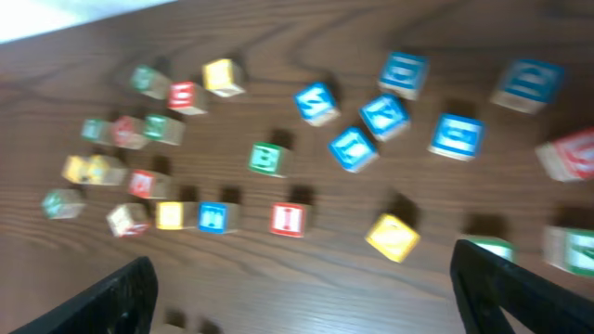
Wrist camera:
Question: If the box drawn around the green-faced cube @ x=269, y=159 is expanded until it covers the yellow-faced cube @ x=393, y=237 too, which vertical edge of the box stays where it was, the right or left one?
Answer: left

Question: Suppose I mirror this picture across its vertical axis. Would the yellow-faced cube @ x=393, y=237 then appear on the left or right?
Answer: left

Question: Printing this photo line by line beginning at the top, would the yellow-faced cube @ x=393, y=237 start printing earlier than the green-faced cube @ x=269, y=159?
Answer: no

